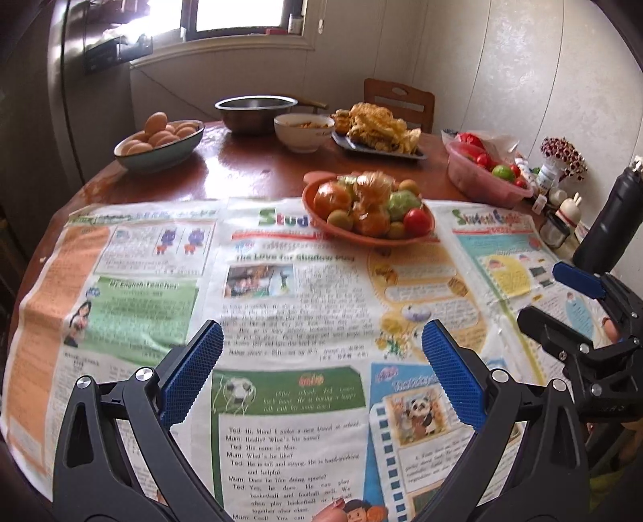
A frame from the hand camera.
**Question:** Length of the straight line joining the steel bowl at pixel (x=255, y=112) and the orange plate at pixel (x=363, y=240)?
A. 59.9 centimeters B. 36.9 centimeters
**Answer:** B

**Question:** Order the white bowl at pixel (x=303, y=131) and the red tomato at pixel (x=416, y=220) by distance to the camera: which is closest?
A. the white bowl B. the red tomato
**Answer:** B

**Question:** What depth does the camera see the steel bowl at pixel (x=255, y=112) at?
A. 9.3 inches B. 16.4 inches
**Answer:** B

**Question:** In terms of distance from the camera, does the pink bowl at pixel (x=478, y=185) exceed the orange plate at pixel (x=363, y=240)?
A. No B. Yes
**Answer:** B

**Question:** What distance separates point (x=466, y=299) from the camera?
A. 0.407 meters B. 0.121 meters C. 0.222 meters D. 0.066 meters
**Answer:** C

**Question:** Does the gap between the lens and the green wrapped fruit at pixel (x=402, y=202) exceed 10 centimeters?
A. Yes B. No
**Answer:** A

